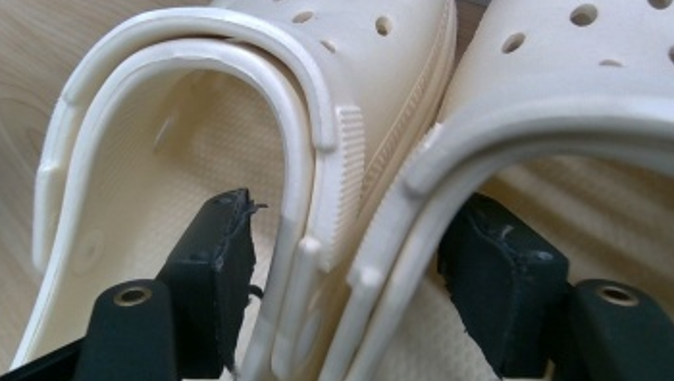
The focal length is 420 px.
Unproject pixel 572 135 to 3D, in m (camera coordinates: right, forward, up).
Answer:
(0.038, 0.070, 0.009)

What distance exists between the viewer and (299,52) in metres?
0.086

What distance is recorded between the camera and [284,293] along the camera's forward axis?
9.4 centimetres

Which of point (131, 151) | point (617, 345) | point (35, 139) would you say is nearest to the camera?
point (617, 345)

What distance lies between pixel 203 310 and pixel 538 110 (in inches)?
2.58

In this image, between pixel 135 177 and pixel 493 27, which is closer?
pixel 493 27

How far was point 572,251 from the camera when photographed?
0.158 meters

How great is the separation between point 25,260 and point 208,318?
0.175m

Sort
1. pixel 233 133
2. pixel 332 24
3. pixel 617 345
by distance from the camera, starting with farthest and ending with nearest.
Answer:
pixel 233 133 > pixel 332 24 > pixel 617 345

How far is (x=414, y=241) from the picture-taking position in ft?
0.263

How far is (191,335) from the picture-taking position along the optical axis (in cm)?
7.4

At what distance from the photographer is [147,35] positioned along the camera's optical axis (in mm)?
98

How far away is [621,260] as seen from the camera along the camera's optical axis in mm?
154

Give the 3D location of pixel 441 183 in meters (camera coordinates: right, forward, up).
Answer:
(0.017, 0.069, 0.001)

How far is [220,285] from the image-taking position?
0.072 metres

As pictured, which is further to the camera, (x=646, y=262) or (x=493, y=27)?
(x=646, y=262)

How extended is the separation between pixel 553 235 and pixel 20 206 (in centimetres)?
24.9

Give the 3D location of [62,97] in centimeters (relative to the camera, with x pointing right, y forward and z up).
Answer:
(-7.5, 11.0, 2.6)

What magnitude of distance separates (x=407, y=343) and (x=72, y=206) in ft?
0.395

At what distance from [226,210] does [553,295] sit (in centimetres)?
6.5

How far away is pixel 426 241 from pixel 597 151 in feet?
0.103

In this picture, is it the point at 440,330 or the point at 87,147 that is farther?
the point at 440,330

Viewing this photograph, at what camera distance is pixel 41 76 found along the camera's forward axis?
0.805 ft
